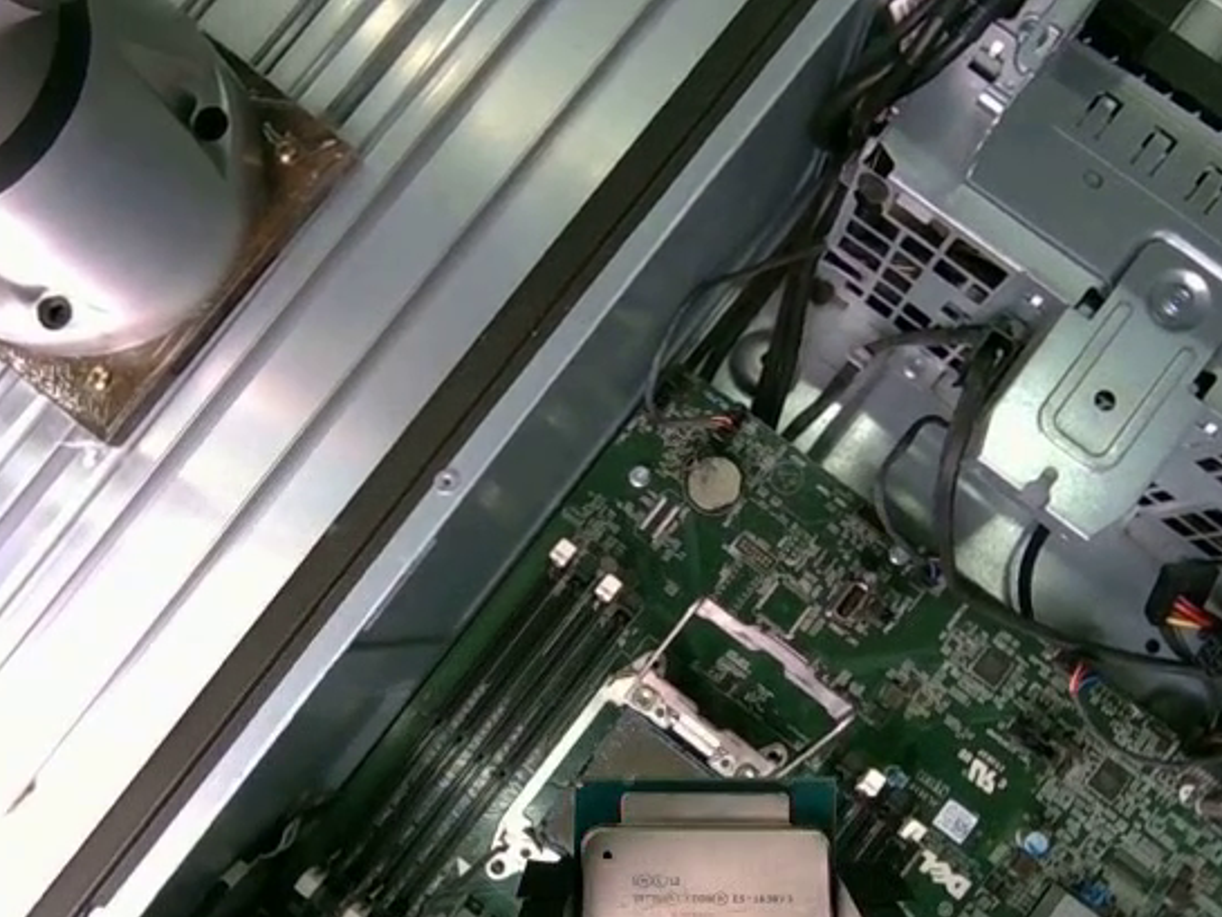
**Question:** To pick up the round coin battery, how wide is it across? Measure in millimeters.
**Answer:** 21

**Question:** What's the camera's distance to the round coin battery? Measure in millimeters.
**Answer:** 327

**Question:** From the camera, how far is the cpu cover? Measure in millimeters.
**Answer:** 326

